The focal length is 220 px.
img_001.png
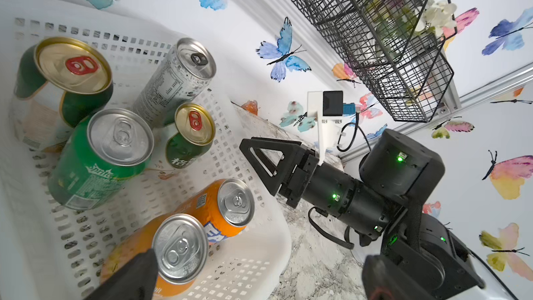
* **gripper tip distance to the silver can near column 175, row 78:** 8.7 inches
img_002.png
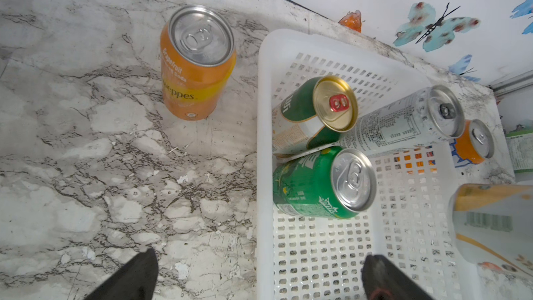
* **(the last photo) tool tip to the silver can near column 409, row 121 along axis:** 5.9 inches
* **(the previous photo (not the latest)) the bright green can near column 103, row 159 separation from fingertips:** 6.2 inches
